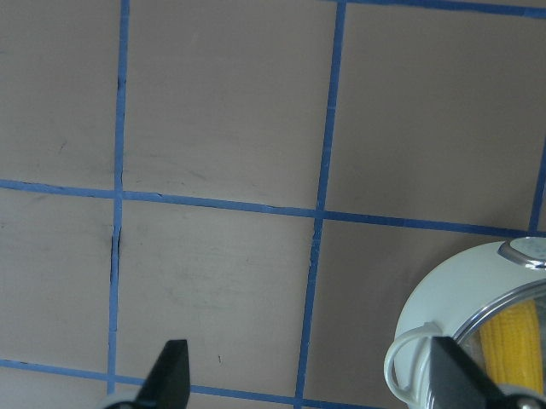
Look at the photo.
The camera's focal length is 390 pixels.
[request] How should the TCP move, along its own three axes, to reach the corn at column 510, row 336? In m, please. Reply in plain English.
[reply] The gripper should go 0.207 m right, 0.086 m down and 0.198 m forward.
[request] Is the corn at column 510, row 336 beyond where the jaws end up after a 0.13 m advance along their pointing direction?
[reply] Yes
